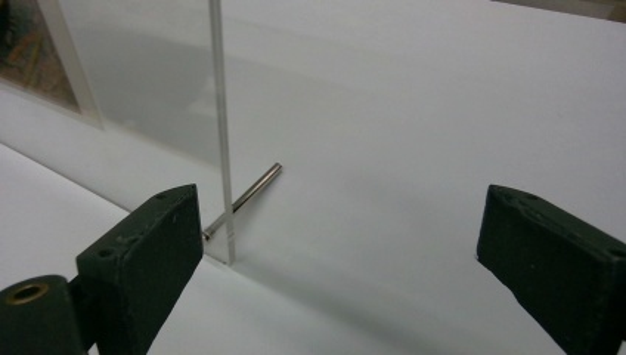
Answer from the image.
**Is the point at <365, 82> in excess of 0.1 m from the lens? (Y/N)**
Y

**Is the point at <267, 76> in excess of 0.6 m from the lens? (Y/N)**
N

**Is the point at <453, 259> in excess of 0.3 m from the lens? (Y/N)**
N

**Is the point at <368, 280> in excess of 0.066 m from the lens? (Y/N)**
Y

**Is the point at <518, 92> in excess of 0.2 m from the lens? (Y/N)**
Y

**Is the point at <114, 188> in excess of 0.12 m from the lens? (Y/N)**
Y

